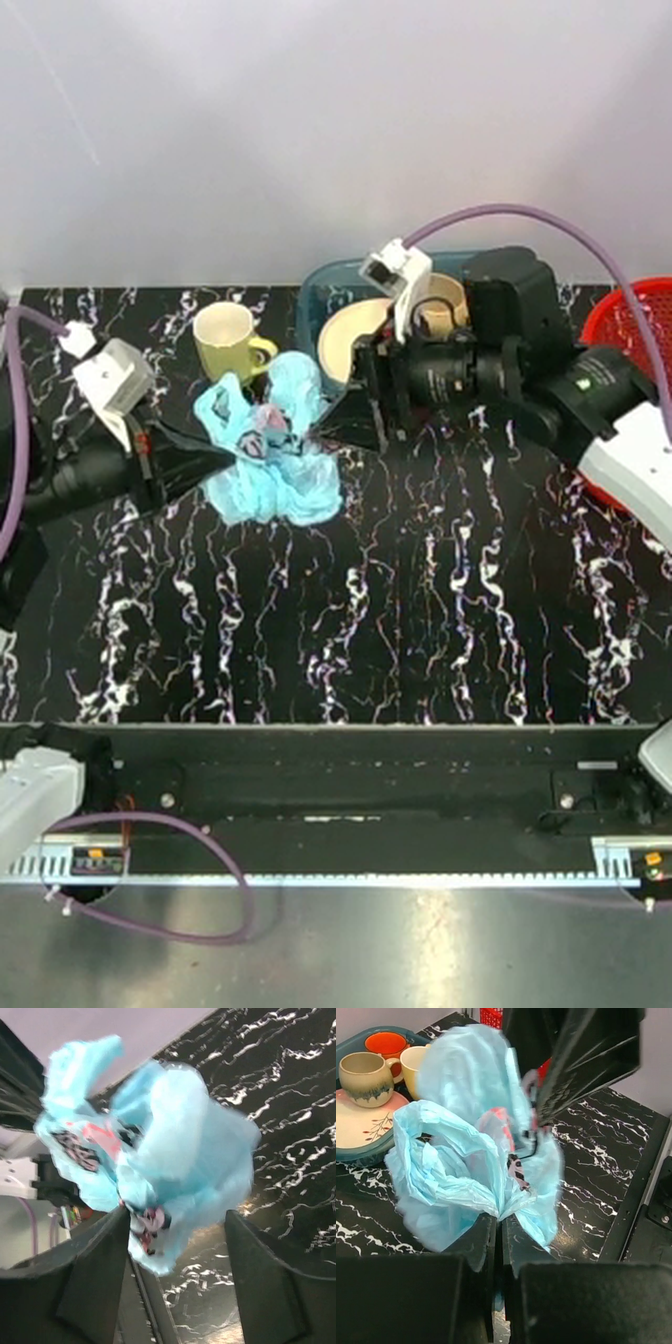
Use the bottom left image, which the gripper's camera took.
(1) Estimate the real-world distance between the bag seen at 161,1148 and the spot at 289,1307.
Solution: 3.4 in
(2) What is the distance between the camera and the spot at 334,1238?
Solution: 15.2 in
(3) What depth would a depth sensor at the camera report for the spot at 19,1053?
Solution: 6.9 in
